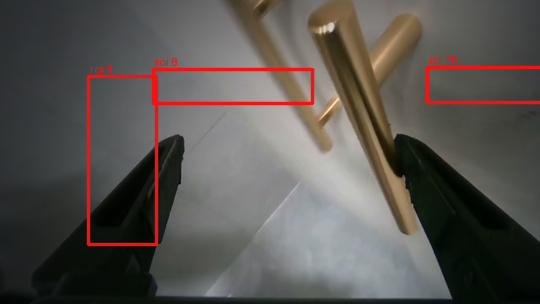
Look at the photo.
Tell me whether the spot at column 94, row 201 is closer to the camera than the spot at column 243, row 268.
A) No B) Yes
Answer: B)
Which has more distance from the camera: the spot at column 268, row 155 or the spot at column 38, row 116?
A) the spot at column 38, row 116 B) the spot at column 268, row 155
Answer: B)
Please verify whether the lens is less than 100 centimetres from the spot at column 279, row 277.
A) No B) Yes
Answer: B)
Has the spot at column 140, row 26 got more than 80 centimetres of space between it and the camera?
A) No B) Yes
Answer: A)
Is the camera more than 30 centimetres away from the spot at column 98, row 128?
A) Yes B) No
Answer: A)
